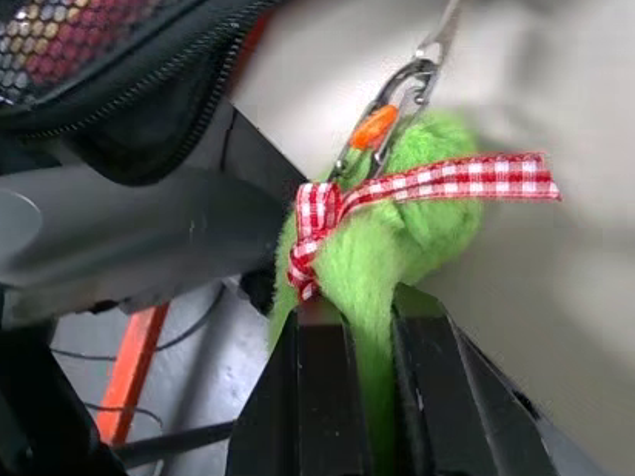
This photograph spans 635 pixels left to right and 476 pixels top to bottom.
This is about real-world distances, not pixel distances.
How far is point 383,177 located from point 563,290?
0.044 meters

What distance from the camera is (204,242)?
1.505ft

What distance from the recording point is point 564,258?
4.49 inches

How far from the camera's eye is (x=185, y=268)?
0.453 m

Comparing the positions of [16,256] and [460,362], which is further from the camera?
[16,256]

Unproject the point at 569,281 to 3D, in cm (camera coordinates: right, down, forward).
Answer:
(4.6, 0.8, 11.3)

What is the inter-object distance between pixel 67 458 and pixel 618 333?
25.5cm

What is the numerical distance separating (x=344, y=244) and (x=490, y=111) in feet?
0.179

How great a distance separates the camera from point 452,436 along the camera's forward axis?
6.5cm

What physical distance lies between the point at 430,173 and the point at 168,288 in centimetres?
39.1

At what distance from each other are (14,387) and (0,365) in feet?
0.043

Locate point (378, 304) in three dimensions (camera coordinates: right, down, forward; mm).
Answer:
(8, 9, 83)

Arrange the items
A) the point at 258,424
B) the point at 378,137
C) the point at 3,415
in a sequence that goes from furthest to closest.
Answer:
the point at 3,415
the point at 378,137
the point at 258,424

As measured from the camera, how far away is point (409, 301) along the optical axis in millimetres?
83

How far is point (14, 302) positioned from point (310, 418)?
0.313 metres

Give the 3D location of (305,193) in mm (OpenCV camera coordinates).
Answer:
(-2, -7, 92)

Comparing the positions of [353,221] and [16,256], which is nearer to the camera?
[353,221]

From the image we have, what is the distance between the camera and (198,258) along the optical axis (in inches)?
18.08

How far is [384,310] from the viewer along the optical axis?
0.082 m

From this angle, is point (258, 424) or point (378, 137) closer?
point (258, 424)

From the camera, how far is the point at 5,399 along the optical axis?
0.879 feet

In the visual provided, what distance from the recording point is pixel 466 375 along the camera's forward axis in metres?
0.072

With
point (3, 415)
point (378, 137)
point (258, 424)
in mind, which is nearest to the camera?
point (258, 424)
